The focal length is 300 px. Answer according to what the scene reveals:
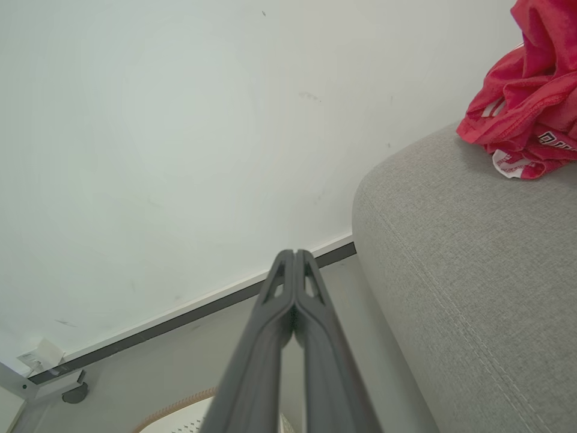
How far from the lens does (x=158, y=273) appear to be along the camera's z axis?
793mm

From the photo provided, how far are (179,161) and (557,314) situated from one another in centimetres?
66.8

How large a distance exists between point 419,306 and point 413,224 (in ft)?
0.30

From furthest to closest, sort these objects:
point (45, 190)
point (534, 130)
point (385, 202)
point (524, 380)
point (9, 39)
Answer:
point (45, 190) > point (9, 39) > point (385, 202) > point (534, 130) > point (524, 380)

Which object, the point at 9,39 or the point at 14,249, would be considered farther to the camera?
the point at 14,249

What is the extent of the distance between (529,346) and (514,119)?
179 millimetres

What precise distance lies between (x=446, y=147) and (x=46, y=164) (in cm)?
77.6

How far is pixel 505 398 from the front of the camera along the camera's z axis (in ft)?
0.55

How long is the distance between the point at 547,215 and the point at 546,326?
94 mm

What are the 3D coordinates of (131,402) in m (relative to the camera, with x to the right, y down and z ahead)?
(-0.410, 0.481, 0.721)

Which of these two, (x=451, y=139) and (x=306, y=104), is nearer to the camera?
(x=451, y=139)

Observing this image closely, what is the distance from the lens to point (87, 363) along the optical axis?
2.989 ft

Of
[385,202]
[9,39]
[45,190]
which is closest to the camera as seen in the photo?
[385,202]

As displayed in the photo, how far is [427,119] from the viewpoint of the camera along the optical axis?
25.97 inches

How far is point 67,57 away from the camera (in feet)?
1.84

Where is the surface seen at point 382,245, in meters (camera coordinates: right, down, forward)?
(0.113, 0.034, 0.347)

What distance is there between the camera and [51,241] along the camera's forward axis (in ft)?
2.39

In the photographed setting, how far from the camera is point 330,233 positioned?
2.549ft

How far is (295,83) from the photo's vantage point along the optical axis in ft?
2.00

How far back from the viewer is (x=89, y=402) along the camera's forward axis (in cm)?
78.2

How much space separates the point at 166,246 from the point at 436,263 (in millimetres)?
674

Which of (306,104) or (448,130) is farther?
(306,104)

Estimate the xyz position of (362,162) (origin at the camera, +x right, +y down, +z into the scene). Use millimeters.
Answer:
(174, -128, 695)
